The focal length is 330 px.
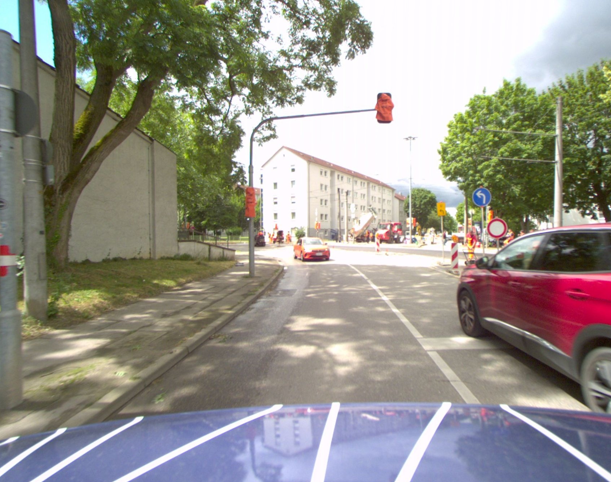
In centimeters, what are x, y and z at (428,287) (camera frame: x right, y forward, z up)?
(402, 1027, -150)

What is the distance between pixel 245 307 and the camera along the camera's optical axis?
303 inches

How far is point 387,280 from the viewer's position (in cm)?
1218

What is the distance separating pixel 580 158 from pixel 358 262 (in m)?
20.8

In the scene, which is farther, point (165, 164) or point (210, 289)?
point (165, 164)

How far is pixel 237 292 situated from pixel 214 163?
22.4 ft

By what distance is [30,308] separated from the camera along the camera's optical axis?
5390mm

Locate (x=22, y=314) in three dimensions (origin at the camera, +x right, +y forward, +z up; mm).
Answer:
(-4194, 5364, -1110)

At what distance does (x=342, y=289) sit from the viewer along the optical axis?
10338 mm

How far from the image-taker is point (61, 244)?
26.5 ft

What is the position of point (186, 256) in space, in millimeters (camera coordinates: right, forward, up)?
(-5080, 14824, -660)

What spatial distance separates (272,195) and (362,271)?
156 feet

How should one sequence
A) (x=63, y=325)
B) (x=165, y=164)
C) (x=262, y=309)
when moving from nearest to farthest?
1. (x=63, y=325)
2. (x=262, y=309)
3. (x=165, y=164)

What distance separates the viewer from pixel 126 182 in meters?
12.4

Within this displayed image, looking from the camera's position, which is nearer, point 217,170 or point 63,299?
point 63,299

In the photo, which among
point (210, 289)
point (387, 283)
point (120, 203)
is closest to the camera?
point (210, 289)

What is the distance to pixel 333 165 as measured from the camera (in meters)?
68.0

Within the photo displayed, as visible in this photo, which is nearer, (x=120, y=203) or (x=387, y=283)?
(x=387, y=283)

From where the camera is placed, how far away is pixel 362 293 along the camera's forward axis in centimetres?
969

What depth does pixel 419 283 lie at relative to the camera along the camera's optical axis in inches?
437

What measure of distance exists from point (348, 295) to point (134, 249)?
8.37 metres

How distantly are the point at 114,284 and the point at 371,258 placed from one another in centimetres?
1645

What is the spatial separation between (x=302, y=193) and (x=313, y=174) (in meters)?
4.01
